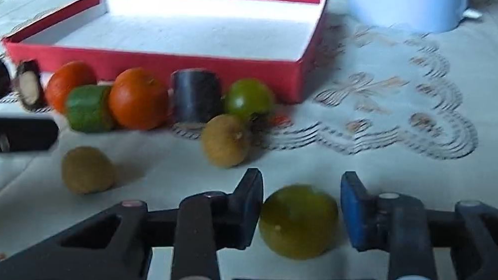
### Let's figure out how wide the small tan round fruit at 225,135 is. Reply in plain English.
Side to side, the width of the small tan round fruit at 225,135 is about 2.8 centimeters.

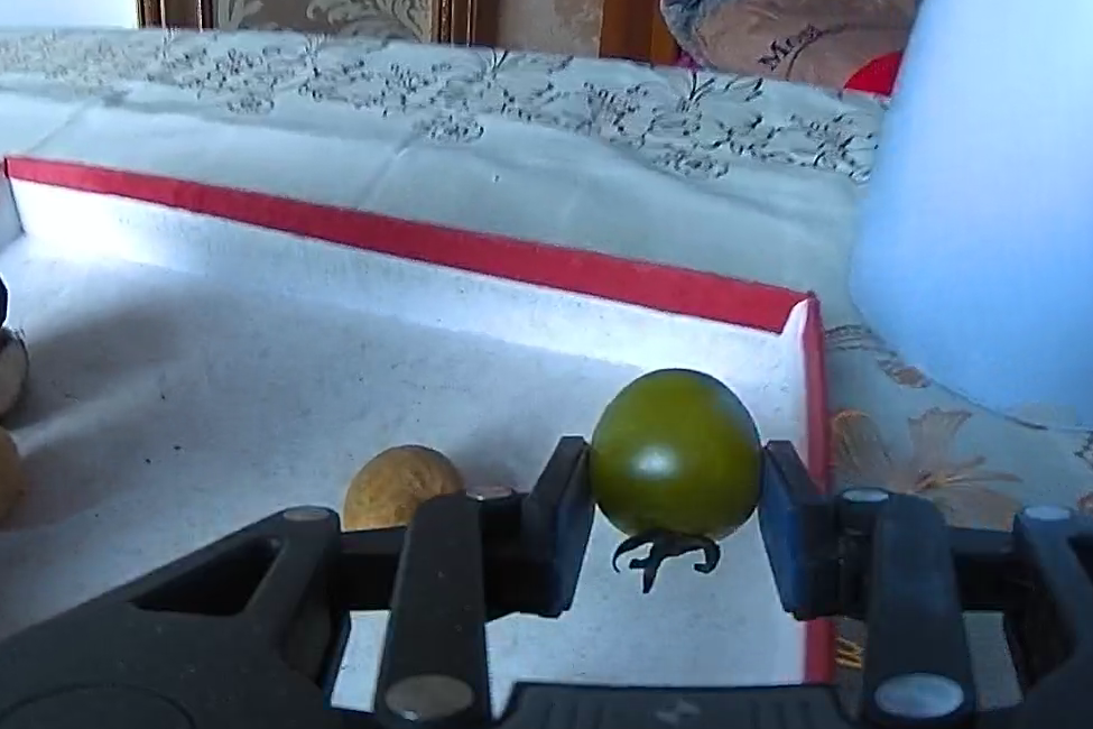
### Let's figure out how wide the green tomato at 677,446 is. Reply in plain English.
Side to side, the width of the green tomato at 677,446 is about 2.8 centimeters.

